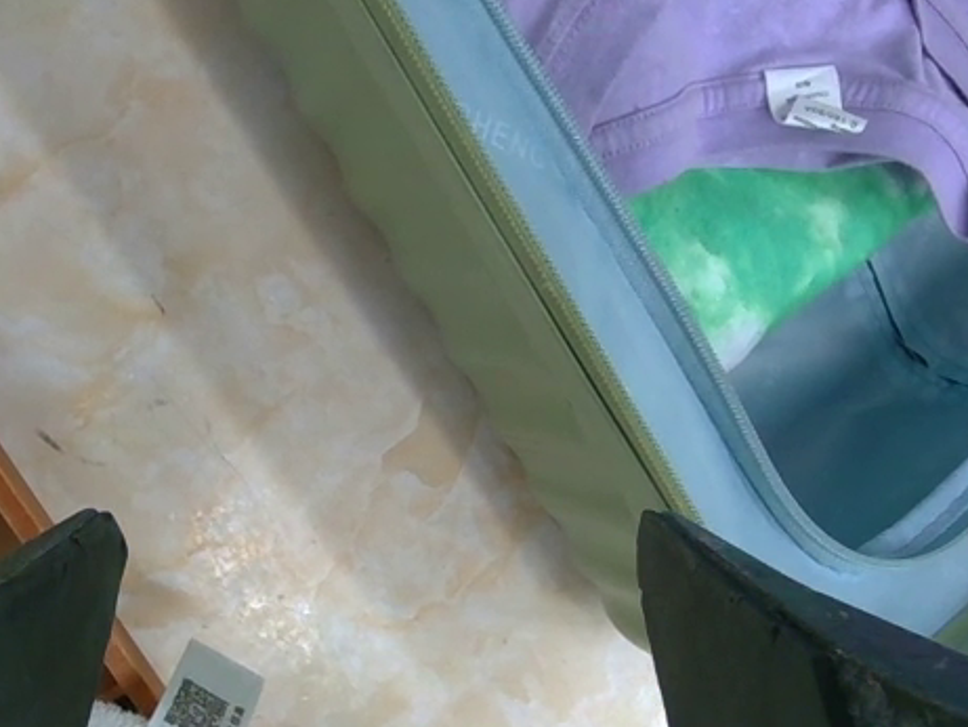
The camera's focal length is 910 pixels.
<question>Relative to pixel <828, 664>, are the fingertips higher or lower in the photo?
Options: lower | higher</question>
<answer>higher</answer>
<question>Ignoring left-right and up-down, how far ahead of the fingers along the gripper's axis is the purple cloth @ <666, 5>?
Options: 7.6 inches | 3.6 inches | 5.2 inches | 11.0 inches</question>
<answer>7.6 inches</answer>
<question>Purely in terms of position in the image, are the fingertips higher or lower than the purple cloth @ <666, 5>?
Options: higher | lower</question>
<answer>lower</answer>
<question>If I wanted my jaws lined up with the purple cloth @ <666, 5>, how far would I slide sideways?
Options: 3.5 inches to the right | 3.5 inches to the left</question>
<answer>3.5 inches to the right</answer>
